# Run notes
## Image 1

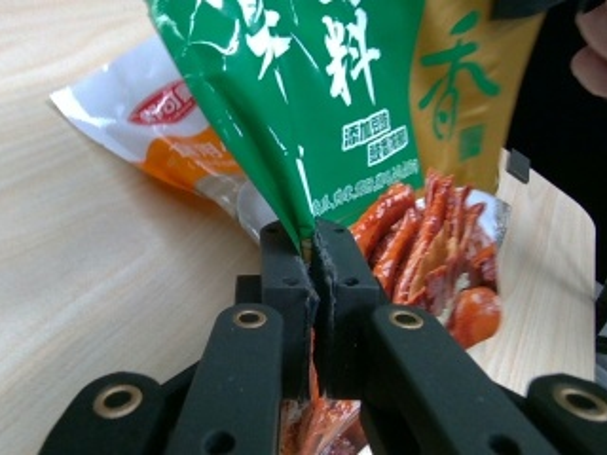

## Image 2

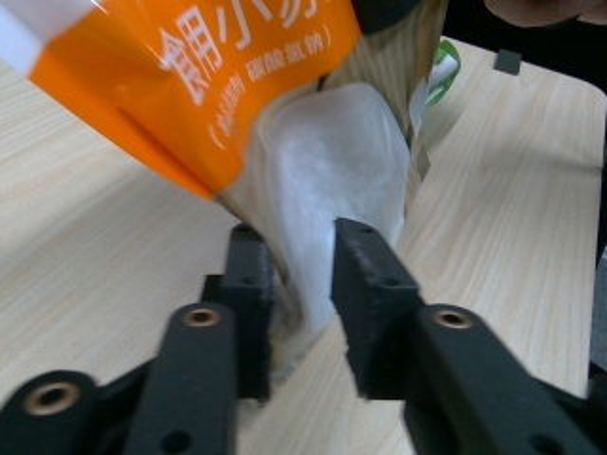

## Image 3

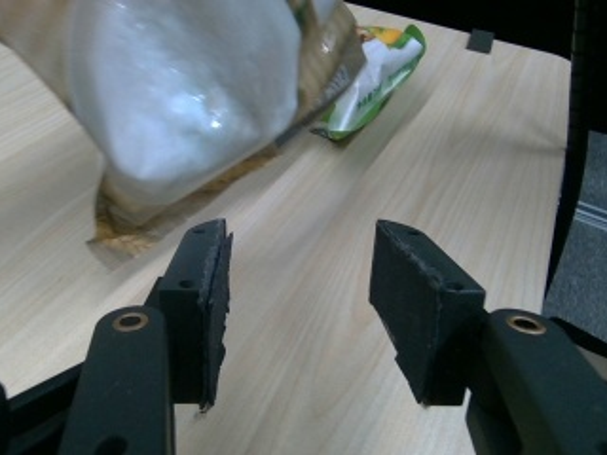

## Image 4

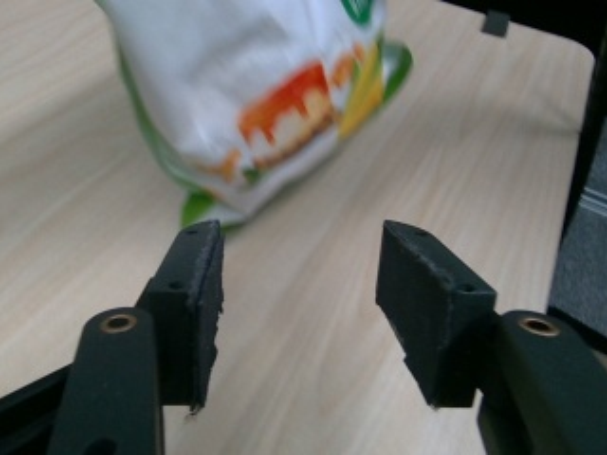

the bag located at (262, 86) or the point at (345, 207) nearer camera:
the bag located at (262, 86)
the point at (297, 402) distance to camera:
16 centimetres
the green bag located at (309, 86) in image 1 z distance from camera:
9 centimetres
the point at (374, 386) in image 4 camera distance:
17 centimetres
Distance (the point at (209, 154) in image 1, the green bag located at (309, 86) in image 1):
11 centimetres
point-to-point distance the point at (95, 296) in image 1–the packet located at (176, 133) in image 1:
9 centimetres
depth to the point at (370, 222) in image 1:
12 centimetres
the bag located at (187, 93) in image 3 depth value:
13 centimetres
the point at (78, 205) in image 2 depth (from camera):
19 centimetres
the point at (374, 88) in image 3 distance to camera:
26 centimetres
